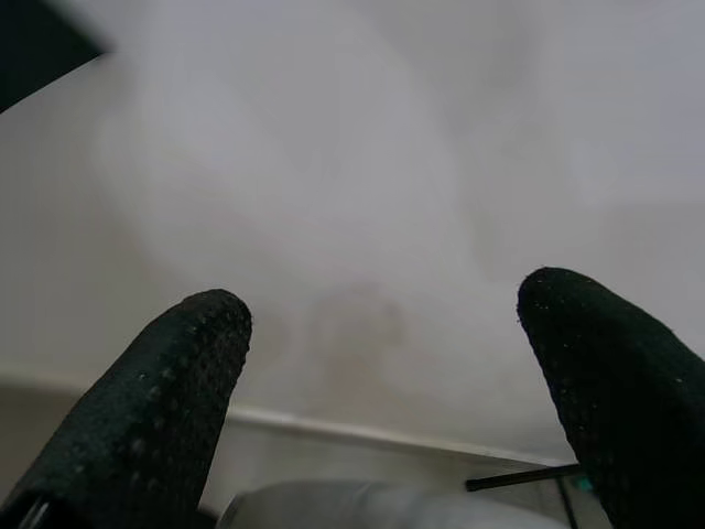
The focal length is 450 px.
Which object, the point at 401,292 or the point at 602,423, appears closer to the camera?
the point at 602,423

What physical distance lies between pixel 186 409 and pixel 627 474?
0.066 m

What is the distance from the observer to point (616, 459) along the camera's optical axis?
67 millimetres

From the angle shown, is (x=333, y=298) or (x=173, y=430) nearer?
(x=173, y=430)

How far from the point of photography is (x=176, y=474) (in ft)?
0.214

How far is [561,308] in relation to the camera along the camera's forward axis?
8.2 centimetres

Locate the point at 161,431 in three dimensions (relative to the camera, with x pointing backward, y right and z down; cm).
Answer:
(-6.2, -2.7, 2.3)

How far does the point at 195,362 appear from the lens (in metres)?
0.073

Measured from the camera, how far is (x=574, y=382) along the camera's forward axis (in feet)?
0.253

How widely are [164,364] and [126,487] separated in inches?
0.68

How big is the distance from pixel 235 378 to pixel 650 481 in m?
0.073

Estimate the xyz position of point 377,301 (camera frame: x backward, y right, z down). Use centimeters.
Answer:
(-46.7, 2.3, 3.7)

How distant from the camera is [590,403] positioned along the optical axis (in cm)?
7.2

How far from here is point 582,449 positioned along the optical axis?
3.00 inches

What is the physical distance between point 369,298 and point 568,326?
0.385 m

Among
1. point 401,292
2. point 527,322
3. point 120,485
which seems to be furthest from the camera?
point 401,292

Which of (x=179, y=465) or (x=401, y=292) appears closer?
(x=179, y=465)

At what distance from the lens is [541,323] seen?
89mm

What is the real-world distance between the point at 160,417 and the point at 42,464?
0.014m

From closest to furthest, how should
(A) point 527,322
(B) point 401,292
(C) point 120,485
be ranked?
(C) point 120,485
(A) point 527,322
(B) point 401,292

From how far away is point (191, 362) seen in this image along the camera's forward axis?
0.233 feet

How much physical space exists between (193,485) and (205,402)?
0.013 m

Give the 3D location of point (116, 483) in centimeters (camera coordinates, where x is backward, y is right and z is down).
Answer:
(-5.4, -2.9, 2.6)
